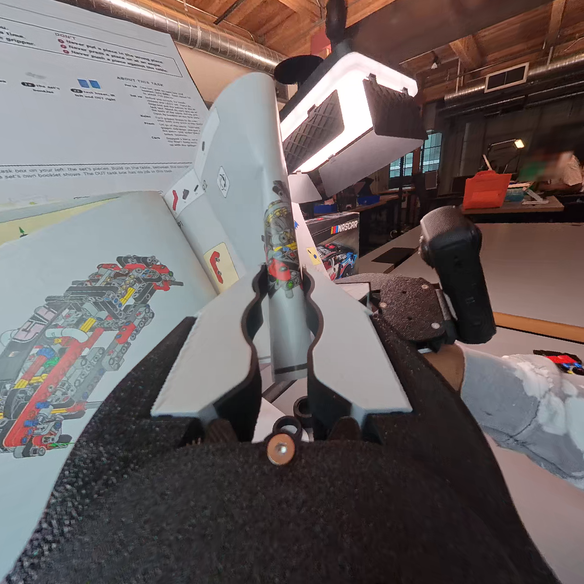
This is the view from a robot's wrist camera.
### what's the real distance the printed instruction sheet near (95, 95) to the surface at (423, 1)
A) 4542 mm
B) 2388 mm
A

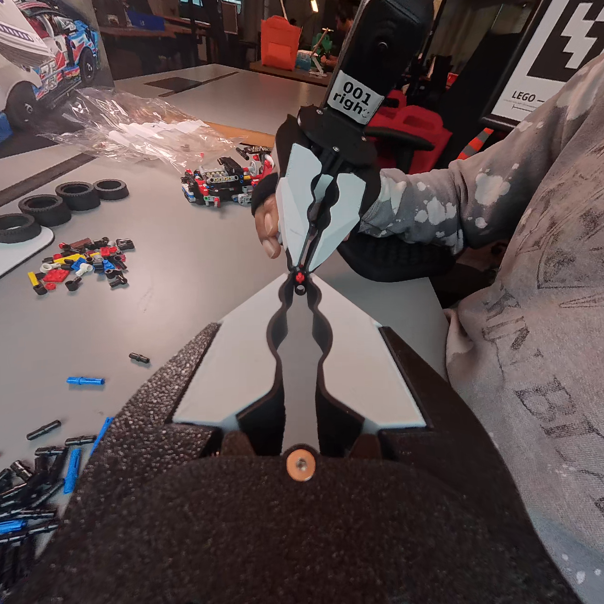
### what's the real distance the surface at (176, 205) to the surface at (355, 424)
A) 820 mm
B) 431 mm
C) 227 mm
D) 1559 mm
B

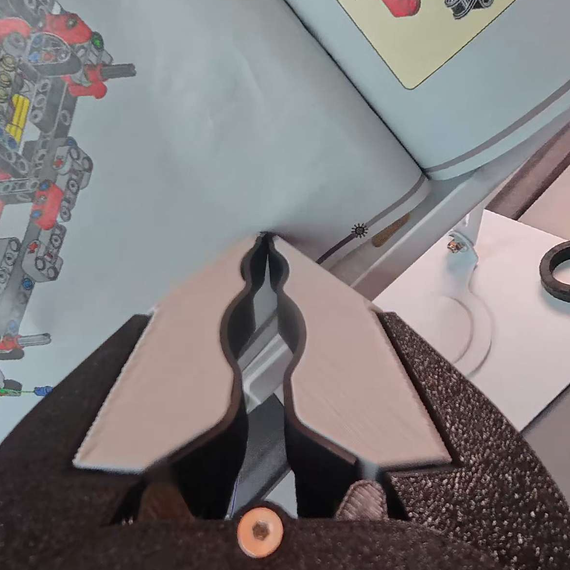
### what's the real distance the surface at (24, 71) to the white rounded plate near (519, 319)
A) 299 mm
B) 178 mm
A

